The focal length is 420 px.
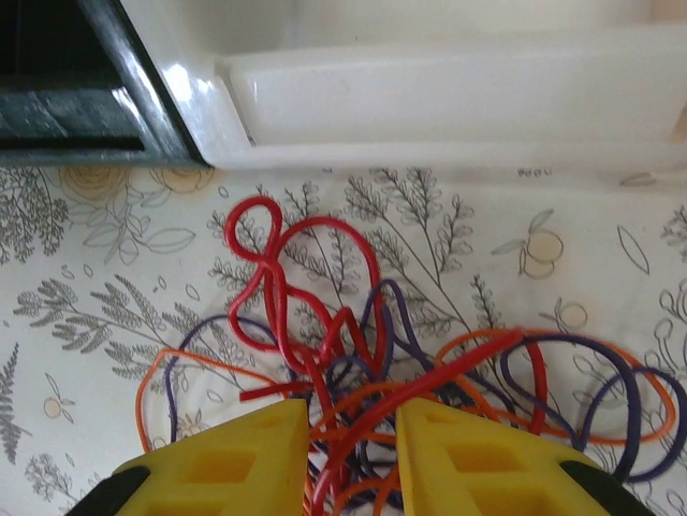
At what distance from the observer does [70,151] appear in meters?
0.121

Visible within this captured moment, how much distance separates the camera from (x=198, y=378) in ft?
0.483

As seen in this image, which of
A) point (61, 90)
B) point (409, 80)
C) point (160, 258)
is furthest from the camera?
point (160, 258)

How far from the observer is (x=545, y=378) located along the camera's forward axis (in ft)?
0.378

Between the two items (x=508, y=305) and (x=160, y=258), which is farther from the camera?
(x=160, y=258)

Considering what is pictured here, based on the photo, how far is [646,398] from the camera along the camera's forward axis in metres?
0.109

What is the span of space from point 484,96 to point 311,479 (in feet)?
0.394

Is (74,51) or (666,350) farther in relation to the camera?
(74,51)

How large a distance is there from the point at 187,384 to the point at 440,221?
10.4 centimetres

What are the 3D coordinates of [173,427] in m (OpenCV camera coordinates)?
(-0.062, 0.061, 0.150)

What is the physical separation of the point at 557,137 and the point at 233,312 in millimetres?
107

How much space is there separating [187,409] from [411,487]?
101mm

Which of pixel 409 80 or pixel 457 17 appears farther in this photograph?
pixel 457 17

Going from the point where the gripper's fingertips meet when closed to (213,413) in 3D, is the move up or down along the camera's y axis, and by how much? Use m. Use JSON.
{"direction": "down", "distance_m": 0.019}

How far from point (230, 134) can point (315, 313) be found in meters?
0.061

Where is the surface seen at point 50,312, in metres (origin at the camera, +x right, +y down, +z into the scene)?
(-0.118, 0.022, 0.166)

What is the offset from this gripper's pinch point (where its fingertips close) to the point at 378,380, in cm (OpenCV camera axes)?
(0.8, 0.0, 3.0)

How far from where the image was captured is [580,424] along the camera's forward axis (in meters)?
0.114

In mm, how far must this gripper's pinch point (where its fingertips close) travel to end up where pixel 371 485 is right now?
41

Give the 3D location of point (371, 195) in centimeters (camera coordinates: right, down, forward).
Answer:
(0.8, -1.9, 12.9)

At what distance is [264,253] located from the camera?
135 millimetres

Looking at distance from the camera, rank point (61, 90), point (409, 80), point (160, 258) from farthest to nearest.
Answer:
point (160, 258)
point (61, 90)
point (409, 80)

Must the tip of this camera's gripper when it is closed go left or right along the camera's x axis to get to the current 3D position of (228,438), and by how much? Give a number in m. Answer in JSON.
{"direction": "left", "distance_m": 0.022}

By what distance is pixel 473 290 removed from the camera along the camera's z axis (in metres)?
0.121

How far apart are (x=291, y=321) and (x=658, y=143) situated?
10.6 cm

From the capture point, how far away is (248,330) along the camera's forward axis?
141 mm

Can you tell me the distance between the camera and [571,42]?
0.074 metres
